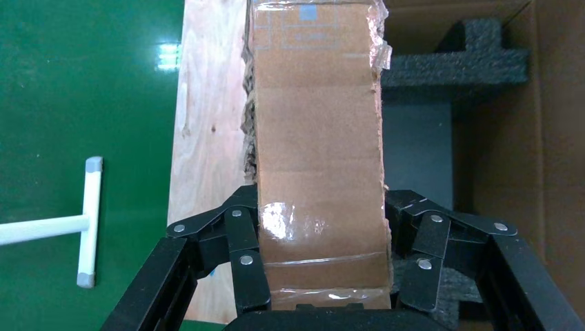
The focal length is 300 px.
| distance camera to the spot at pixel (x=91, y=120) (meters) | 0.490 |
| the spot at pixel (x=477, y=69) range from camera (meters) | 0.352 |
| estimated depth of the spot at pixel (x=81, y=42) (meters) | 0.485 |
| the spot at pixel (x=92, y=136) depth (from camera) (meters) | 0.491 |
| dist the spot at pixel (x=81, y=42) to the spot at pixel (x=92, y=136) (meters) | 0.154 |
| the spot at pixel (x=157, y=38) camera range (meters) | 0.462 |
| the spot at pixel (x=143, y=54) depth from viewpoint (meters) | 0.467 |
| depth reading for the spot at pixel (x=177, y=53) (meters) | 0.458 |
